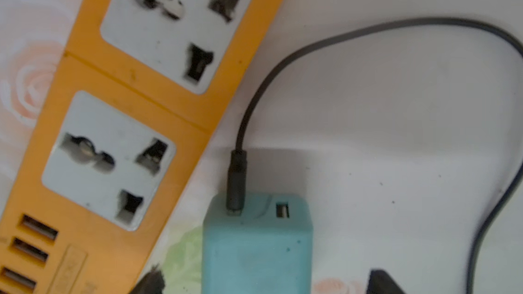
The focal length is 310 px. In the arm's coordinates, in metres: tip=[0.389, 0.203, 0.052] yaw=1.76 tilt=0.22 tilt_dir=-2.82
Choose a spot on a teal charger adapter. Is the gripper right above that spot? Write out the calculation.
Teal charger adapter: at (257, 268)
Spot straight below the gripper: (268, 252)
Offset right in the picture ≈ -0.004 m
Offset up in the picture ≈ -0.005 m
Picture right, in the arm's axes = (cos(yaw), sin(yaw)) = (cos(1.76), sin(1.76)) = (-0.188, 0.982)
Picture up, in the arm's axes = (-sin(yaw), cos(yaw)) = (-0.982, -0.188)
Move = offset right * picture right + offset up * picture up = -0.004 * (-0.188, 0.982) + (-0.005) * (-0.982, -0.188) = (0.006, -0.003) m
New position = tip + move = (0.389, 0.203) + (0.006, -0.003) = (0.395, 0.200) m
Distance to move = sqrt(0.006^2 + (-0.003)^2) = 0.007 m
Lined up (within 0.02 m)? 0.007 < 0.02, so yes
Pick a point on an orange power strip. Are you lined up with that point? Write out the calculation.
Orange power strip: at (136, 85)
Spot straight below the gripper: (268, 252)
Offset right in the picture ≈ -0.040 m
Offset up in the picture ≈ 0.056 m
Picture right, in the arm's axes = (cos(yaw), sin(yaw)) = (cos(1.76), sin(1.76)) = (-0.188, 0.982)
Picture up, in the arm's axes = (-sin(yaw), cos(yaw)) = (-0.982, -0.188)
Move = offset right * picture right + offset up * picture up = -0.040 * (-0.188, 0.982) + 0.056 * (-0.982, -0.188) = (-0.047, -0.050) m
New position = tip + move = (0.389, 0.203) + (-0.047, -0.050) = (0.342, 0.153) m
Distance to move = sqrt((-0.047)^2 + (-0.050)^2) = 0.069 m
Lined up (within 0.02 m)? 0.069 >= 0.02, so no
